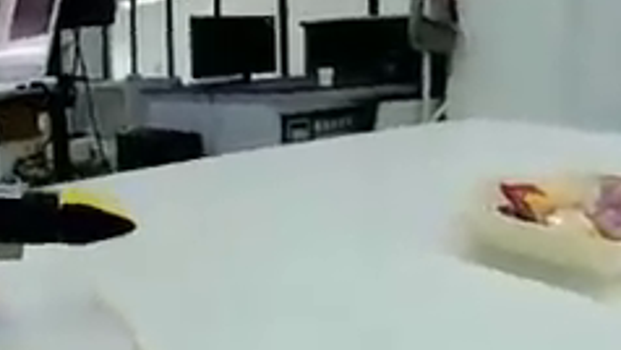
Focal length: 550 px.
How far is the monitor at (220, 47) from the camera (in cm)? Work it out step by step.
Real size ≈ 49.2 cm
Edge pixels: (191, 47), (275, 47)
Apparent size = 275 − 191 = 84 px
Distance from the camera = focal length × real size / apparent size = 550 × 49.2 / 84 = 322.1 cm
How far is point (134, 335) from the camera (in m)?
0.271
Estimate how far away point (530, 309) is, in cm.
30.3
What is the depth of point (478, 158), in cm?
79.7
